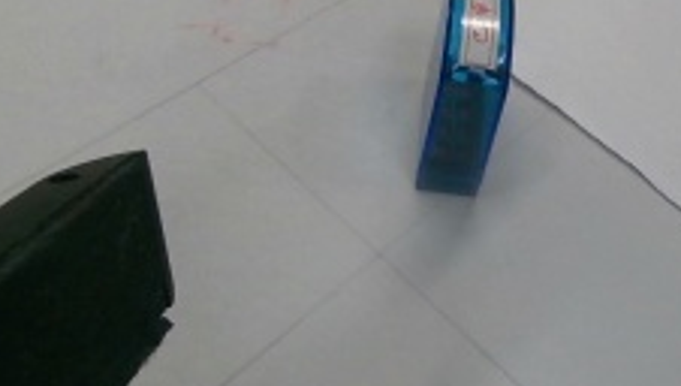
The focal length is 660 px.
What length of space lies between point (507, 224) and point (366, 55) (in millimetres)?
87

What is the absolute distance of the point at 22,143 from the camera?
227mm

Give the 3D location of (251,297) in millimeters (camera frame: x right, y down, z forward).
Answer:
(-25, 31, 197)

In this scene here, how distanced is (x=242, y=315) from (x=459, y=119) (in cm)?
8.4

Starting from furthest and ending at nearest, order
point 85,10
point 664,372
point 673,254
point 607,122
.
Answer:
point 85,10
point 607,122
point 673,254
point 664,372

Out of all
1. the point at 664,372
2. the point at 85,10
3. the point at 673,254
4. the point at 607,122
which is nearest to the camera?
the point at 664,372

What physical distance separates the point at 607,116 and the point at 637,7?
0.223 ft

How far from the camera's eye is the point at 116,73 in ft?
0.803

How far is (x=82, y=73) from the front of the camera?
244 millimetres

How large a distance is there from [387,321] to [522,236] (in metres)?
0.054

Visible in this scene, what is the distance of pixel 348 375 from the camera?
0.601 feet

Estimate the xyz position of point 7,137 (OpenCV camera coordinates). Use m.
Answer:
(-0.104, -0.017, 0.228)

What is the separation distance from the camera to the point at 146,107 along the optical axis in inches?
9.31

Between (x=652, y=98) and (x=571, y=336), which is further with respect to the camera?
(x=652, y=98)

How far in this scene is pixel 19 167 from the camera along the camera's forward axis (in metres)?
0.222

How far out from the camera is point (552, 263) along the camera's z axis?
0.204m

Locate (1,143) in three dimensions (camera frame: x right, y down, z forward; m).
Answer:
(-0.105, -0.015, 0.227)

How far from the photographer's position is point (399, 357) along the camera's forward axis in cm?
18.6

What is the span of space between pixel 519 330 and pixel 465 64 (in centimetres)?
8.0

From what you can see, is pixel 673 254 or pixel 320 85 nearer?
pixel 673 254

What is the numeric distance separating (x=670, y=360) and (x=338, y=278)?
10.5cm

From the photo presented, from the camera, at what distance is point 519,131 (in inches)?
9.20

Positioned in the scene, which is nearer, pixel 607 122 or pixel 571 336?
pixel 571 336
